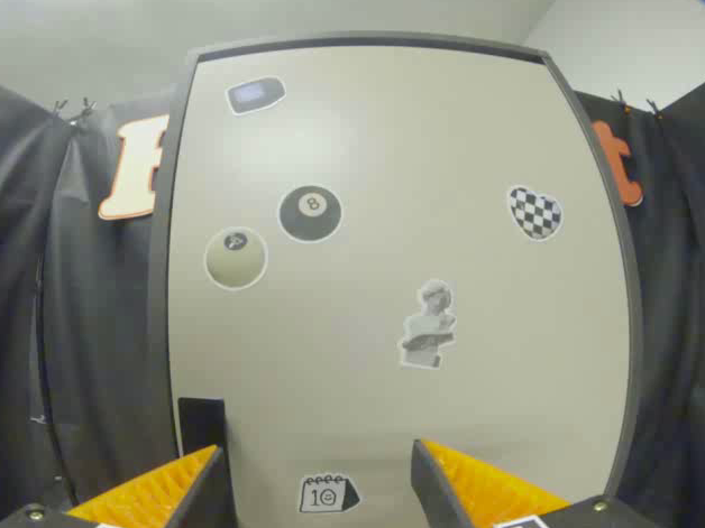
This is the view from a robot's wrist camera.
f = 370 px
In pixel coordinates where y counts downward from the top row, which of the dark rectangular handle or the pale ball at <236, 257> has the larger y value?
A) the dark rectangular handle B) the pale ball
A
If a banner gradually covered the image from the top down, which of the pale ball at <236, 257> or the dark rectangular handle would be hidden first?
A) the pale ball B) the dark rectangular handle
A
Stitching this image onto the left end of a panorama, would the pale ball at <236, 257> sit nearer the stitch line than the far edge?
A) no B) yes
A
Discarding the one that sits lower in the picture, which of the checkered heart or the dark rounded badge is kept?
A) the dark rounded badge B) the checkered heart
A
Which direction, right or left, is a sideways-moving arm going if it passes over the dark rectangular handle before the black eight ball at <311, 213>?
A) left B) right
B
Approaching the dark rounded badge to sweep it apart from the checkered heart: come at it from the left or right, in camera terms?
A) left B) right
B
